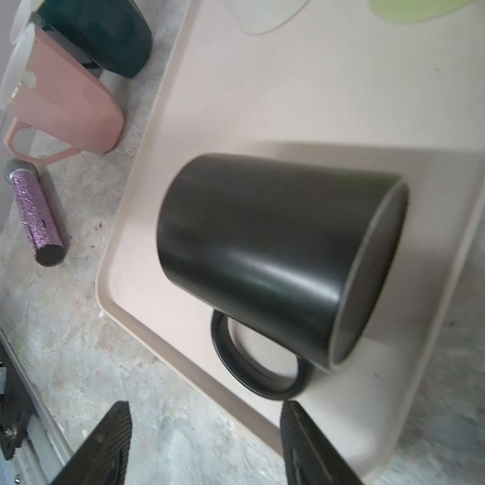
Judging by the picture, is the handle @ 275,388 right of the gripper or left of it? right
For the glittery purple microphone @ 46,245 to end up at the black mug @ 278,238, does it shift right or left? right
is the black mug @ 278,238 closer to the camera than the handle @ 275,388 or farther? one word please closer
in the picture, is the handle @ 275,388 down or up relative to the glittery purple microphone @ 46,245? down
So if the arm pushes the gripper 19 cm forward, do the fingertips end up past the glittery purple microphone @ 46,245 or not? Nope.
